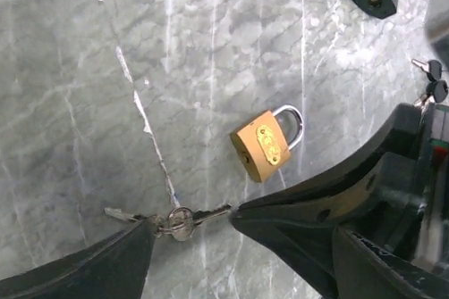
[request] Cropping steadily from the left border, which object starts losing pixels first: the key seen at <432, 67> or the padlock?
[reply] the padlock
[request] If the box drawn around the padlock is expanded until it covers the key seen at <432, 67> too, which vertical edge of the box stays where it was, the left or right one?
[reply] left
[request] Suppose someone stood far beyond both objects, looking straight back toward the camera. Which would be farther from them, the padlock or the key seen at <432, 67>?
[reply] the padlock
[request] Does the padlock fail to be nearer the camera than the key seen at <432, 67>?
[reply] no
